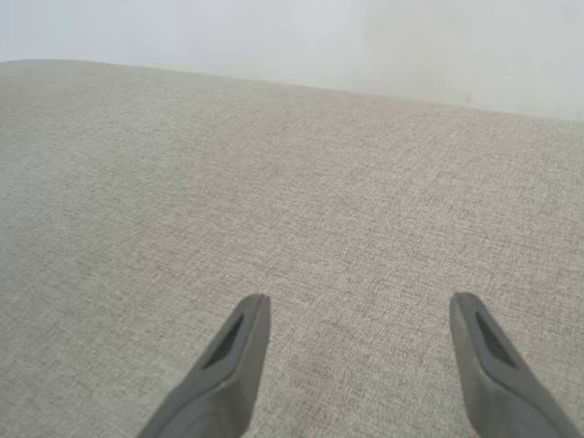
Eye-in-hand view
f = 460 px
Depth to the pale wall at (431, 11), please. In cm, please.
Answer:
38.5 cm
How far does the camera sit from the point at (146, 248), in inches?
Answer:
7.6 in
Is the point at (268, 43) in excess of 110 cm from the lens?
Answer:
No
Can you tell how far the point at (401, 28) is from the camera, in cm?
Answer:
40.9 cm
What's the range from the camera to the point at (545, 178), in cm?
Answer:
18.5 cm
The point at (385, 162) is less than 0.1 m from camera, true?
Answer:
No
